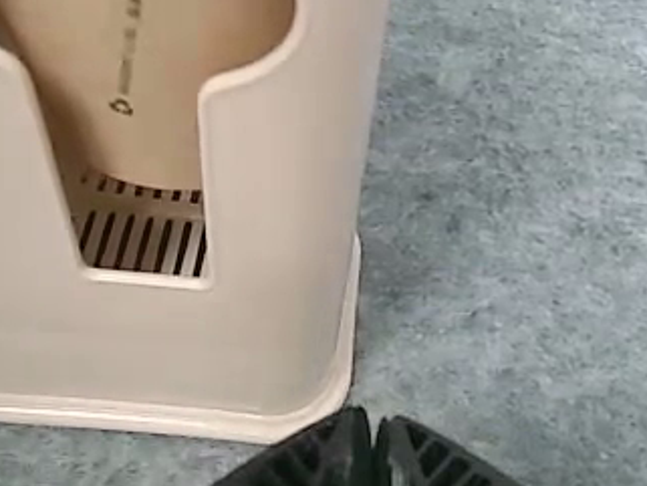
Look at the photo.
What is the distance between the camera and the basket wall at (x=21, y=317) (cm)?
About 15.9 cm from the camera.
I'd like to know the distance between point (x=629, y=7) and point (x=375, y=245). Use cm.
~11.7 cm
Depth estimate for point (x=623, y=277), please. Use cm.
Maybe 21.0 cm.
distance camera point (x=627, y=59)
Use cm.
Point (x=627, y=59) sits about 25.2 cm away.
